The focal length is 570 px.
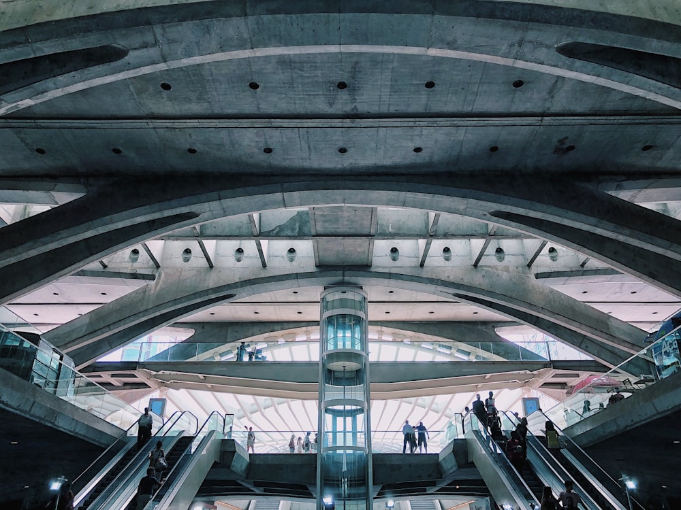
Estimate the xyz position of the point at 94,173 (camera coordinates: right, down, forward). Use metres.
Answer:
(-7.07, -2.34, 16.31)

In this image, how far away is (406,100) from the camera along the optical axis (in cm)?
1371

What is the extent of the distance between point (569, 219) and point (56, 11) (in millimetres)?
12960

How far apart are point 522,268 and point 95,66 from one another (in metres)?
20.8

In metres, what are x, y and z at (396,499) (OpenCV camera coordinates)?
(2.24, 9.87, 22.83)

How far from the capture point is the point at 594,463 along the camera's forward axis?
1426 cm

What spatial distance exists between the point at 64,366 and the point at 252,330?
18.6m

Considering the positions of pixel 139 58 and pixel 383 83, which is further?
pixel 383 83

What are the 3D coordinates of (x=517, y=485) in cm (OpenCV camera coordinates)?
(427, 558, 1367)

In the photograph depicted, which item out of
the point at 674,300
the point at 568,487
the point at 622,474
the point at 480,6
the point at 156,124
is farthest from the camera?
the point at 674,300

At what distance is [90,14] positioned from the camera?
928 centimetres

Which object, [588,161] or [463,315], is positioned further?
[463,315]

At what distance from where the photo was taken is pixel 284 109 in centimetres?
1398

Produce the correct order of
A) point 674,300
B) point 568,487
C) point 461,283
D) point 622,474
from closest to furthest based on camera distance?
point 568,487 → point 622,474 → point 461,283 → point 674,300

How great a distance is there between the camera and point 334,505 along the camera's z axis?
19953 mm

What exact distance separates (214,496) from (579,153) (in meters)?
16.9

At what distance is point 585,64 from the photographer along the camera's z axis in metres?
10.2

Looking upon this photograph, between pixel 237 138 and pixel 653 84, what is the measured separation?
9545mm

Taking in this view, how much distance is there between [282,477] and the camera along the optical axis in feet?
73.9

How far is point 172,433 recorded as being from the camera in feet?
57.4

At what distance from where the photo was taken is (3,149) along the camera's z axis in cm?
1519

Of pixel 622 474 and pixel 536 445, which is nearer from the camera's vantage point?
pixel 536 445

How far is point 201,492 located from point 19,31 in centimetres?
1684
